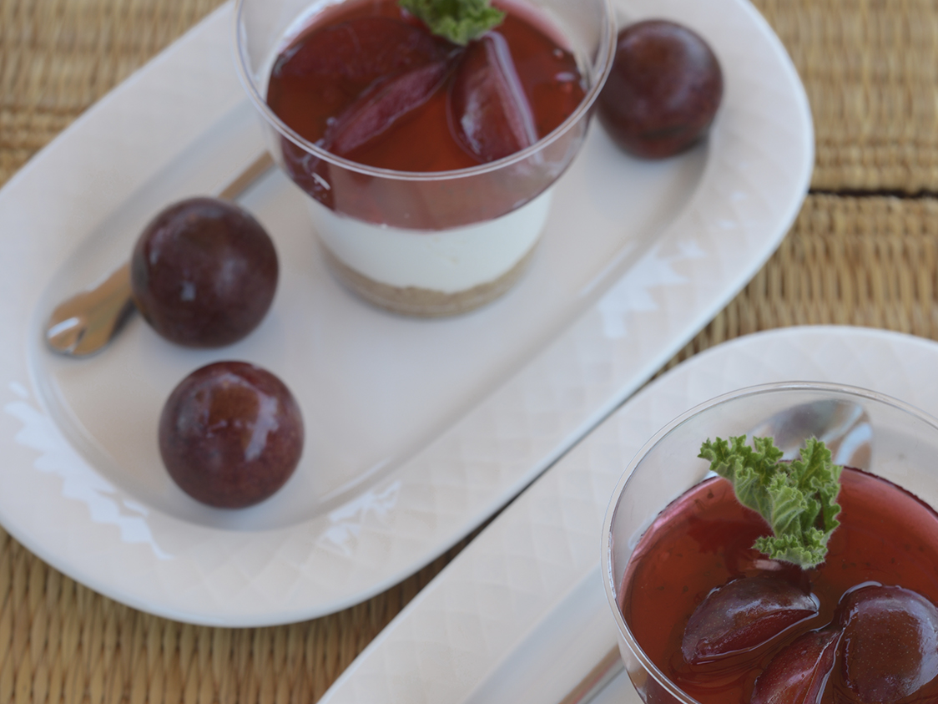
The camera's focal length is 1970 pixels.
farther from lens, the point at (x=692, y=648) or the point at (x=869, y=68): The point at (x=869, y=68)
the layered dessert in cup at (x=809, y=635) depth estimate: 13.1 inches
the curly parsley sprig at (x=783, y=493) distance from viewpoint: 12.6 inches
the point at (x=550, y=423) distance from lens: 15.9 inches
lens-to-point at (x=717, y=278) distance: 16.5 inches
